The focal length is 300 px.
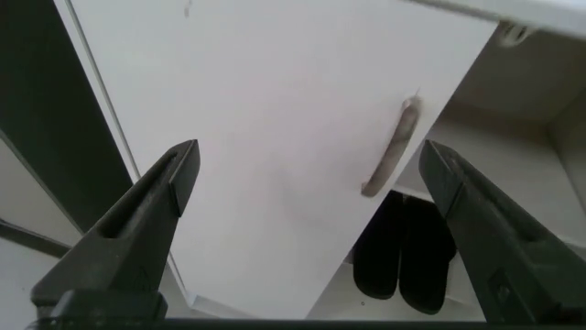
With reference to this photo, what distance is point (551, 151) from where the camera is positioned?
399mm

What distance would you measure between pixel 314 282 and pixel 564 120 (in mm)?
385

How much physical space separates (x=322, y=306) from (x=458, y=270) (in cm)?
31.0

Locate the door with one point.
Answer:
[265,109]

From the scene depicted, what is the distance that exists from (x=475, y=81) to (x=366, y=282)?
0.379 metres

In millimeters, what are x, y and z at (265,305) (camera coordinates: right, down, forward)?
(-46, 244, 515)

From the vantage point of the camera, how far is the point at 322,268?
37.7cm

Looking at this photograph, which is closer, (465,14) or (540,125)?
(465,14)

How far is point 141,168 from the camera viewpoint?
313mm

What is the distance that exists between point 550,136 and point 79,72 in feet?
2.381

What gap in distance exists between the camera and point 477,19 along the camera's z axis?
16.1cm

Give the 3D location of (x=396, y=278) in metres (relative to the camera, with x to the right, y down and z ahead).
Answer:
(0.187, 0.202, 0.530)

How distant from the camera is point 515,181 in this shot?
391mm

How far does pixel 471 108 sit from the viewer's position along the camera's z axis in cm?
47.8

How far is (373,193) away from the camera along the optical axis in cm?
26.6

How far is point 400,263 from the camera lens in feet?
1.783

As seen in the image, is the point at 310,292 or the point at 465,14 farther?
the point at 310,292

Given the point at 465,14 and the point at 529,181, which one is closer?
the point at 465,14
